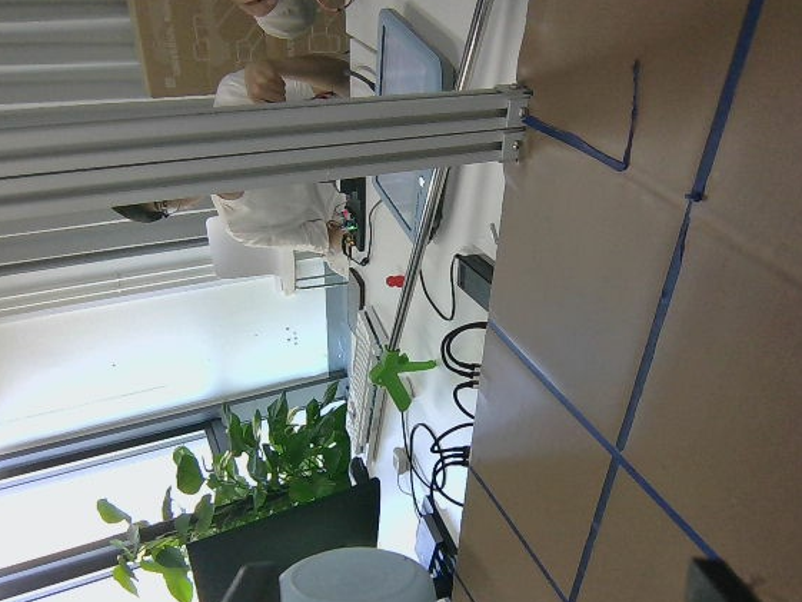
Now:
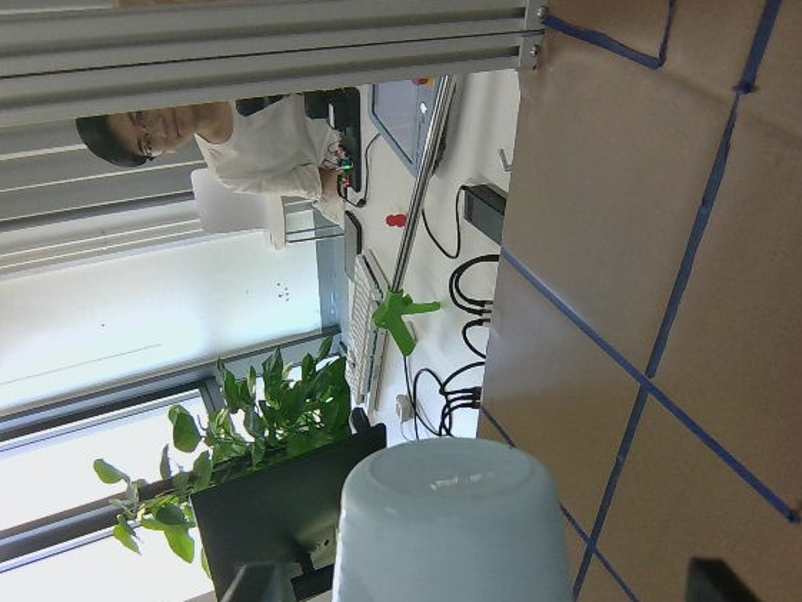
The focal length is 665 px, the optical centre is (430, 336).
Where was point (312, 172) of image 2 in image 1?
[320, 227]
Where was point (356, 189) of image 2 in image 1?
[360, 248]
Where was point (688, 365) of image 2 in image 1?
[653, 441]
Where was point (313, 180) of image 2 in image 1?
[321, 236]
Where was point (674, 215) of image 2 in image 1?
[638, 303]
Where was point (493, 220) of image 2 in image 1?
[484, 290]
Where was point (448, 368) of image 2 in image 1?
[441, 425]
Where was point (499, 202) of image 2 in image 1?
[489, 272]
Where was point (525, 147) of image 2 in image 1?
[509, 230]
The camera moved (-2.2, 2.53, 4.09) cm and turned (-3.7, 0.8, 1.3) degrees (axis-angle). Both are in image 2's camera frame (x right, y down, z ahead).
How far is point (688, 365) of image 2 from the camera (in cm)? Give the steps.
Match in image 1: (653, 441)
Lens distortion: small
Without the rotation = (653, 441) rotated by (3.7, -0.8, -1.3) degrees = (643, 392)
Shift in x = 643 - 688 = -45 px
Pixels from centre = 643 - 430 = 213 px
Depth = (focal length * move right - pixels from centre * move ahead) / shift = (665 * (-2.2) - 213 * 4.09) / (-45) = (-1463 - 871.17) / (-45) = -2334.17 / (-45) = 51.9 cm
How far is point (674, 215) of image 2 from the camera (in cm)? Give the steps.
Match in image 1: (638, 303)
Lens distortion: small
Without the rotation = (638, 303) rotated by (3.7, -0.8, -1.3) degrees = (628, 255)
Shift in x = 628 - 674 = -46 px
Pixels from centre = 628 - 430 = 198 px
Depth = (focal length * move right - pixels from centre * move ahead) / shift = (665 * (-2.2) - 198 * 4.09) / (-46) = (-1463 - 809.82) / (-46) = -2272.82 / (-46) = 49.4 cm
